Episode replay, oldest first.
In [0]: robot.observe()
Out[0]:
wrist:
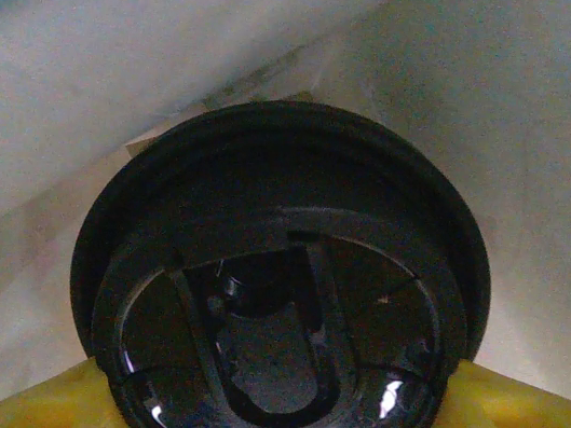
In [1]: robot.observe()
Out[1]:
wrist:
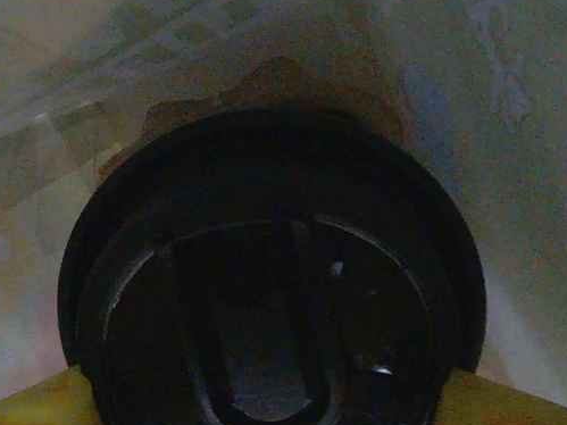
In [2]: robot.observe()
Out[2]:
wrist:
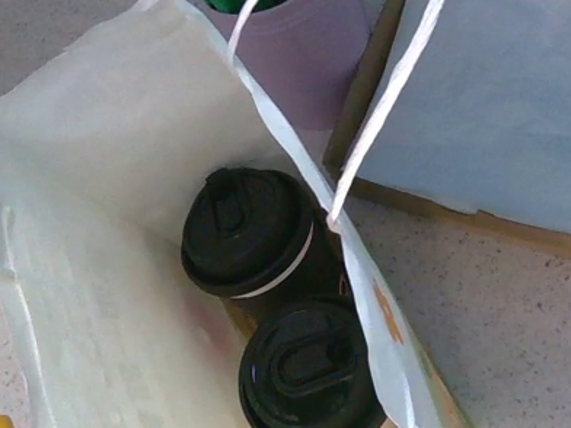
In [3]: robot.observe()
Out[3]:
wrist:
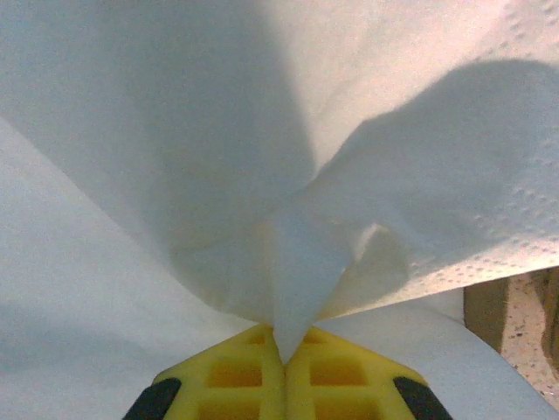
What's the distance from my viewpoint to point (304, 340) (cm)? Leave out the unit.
8.0
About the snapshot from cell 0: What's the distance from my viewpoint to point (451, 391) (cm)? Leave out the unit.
7.4
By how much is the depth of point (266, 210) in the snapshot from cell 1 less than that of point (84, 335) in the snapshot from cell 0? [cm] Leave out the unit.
2.1
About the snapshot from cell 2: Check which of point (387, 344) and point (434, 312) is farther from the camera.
point (434, 312)
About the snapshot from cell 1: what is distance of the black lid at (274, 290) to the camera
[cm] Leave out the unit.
6.9
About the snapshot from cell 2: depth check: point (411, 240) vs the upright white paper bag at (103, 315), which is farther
point (411, 240)
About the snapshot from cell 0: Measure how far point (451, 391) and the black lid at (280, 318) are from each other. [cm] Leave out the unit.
3.3
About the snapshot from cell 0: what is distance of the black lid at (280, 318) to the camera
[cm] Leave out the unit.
7.2
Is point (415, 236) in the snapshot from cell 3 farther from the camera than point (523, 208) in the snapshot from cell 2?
no
